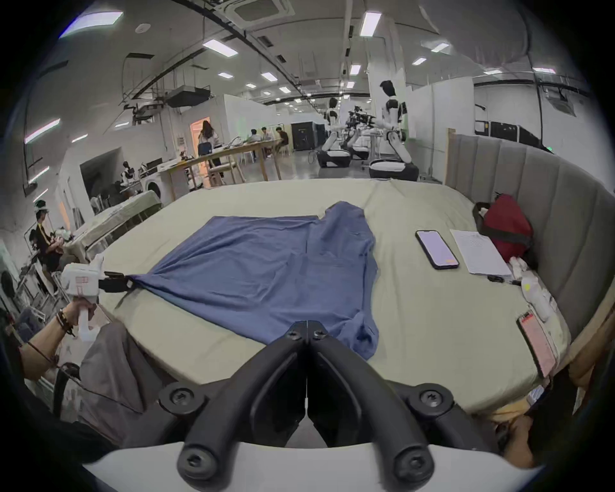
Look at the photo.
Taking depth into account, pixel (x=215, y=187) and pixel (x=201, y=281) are 120.3cm apart.
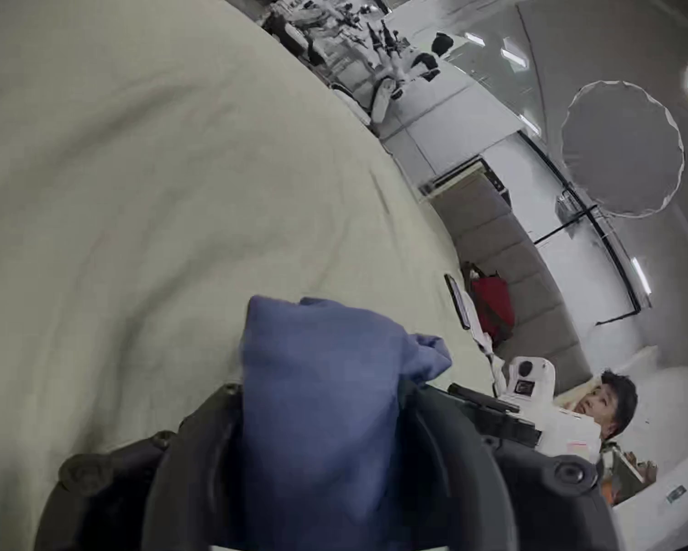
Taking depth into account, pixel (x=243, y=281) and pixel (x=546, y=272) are 111.5cm apart.
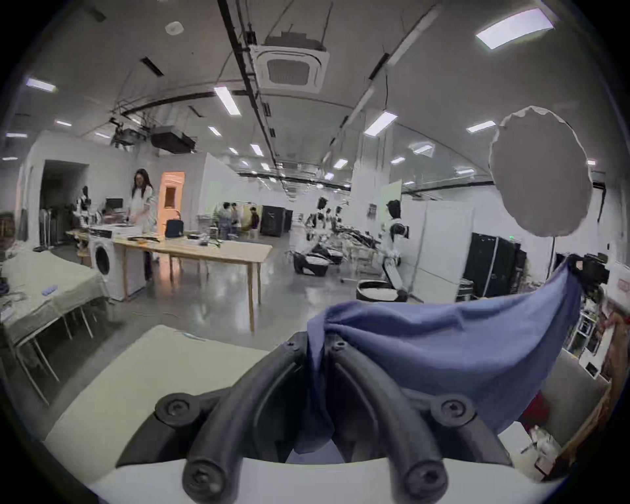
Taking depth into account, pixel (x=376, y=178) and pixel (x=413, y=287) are 384.7cm apart.
